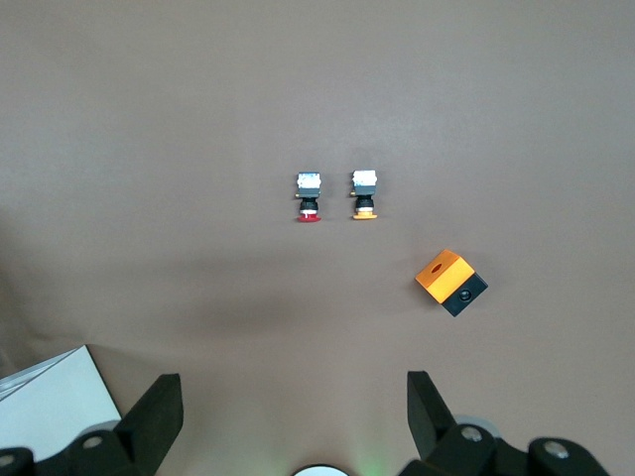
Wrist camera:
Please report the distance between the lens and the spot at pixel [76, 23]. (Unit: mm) 594 mm
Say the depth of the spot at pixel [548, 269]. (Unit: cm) 65.2 cm
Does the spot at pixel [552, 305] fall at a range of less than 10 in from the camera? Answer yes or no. no
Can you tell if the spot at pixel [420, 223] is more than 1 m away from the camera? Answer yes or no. no
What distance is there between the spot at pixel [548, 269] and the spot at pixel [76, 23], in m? 0.864 m
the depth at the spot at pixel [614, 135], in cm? 61.7 cm
